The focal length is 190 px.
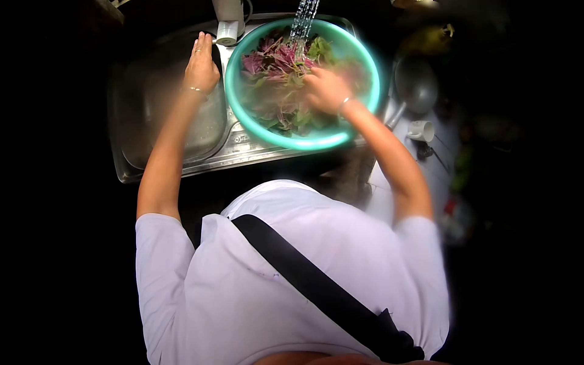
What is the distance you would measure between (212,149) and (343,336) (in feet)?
1.460

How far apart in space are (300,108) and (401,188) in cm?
27.9

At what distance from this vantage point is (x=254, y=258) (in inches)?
6.78

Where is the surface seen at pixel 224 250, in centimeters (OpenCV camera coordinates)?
(-6.9, 7.3, 17.6)

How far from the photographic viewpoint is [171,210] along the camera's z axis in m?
0.251

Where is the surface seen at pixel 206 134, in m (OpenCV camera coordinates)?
(-0.275, -0.151, 0.557)

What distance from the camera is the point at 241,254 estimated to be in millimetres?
174

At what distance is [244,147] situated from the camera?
43.3 centimetres

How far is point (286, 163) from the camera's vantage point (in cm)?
134.3

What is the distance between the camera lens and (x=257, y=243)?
7.38 inches

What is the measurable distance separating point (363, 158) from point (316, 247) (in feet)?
1.664

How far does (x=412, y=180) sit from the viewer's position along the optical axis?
0.276 meters

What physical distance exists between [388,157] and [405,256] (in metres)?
0.182

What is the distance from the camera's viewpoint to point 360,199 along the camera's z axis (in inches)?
23.41

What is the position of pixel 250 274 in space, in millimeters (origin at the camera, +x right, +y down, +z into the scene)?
(-36, 85, 151)

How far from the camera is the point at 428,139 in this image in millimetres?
497

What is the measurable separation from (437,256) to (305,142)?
317mm
